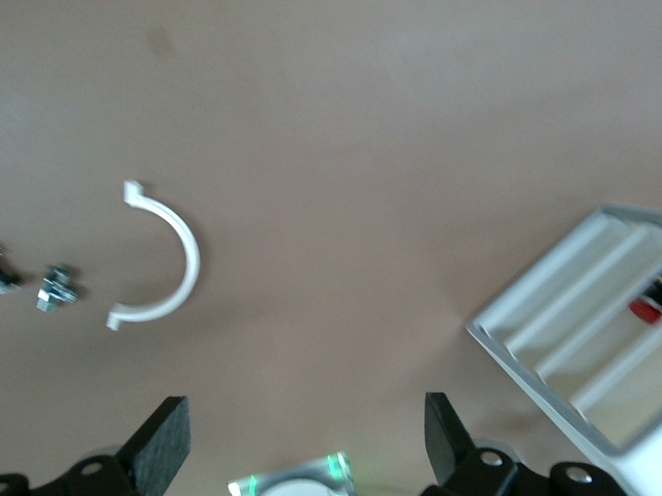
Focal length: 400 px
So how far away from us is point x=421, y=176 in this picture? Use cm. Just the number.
54
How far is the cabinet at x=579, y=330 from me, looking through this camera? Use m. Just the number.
0.50
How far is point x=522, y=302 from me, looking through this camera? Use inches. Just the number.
23
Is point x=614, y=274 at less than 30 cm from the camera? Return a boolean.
false
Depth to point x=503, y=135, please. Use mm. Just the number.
543
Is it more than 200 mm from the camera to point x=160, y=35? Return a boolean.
true
